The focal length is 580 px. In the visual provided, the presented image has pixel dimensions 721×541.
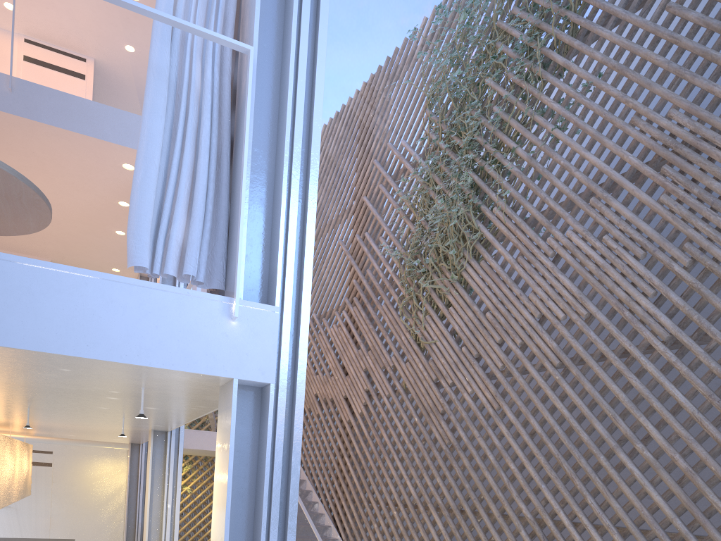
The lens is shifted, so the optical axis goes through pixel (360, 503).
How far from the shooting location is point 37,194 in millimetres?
1497

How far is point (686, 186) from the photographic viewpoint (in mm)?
2230

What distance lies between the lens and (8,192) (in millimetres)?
1495

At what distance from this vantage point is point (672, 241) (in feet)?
7.71

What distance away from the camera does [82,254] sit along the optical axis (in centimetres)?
422

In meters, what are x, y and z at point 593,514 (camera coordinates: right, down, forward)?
(1.04, 0.05, 2.59)

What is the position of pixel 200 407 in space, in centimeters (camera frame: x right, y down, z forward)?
(-50, -30, 179)

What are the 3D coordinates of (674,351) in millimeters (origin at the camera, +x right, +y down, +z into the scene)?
(1958, -946, 3616)

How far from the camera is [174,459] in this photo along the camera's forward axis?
9.76ft

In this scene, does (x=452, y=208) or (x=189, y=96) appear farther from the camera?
(x=452, y=208)

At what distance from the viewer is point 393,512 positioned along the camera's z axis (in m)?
3.83

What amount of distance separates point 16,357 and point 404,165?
3.53 meters

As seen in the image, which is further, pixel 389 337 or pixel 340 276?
pixel 340 276

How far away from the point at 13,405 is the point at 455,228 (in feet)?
8.31

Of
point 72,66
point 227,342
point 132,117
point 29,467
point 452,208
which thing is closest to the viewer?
point 227,342

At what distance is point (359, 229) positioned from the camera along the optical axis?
14.8ft

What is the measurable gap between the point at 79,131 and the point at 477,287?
2.09 metres

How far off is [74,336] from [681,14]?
2691 millimetres

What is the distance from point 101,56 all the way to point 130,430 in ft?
8.90

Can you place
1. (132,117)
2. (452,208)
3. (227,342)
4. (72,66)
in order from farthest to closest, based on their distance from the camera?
1. (72,66)
2. (452,208)
3. (132,117)
4. (227,342)

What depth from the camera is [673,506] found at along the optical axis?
3.57 meters

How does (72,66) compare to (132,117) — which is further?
(72,66)

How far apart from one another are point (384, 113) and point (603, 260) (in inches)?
106
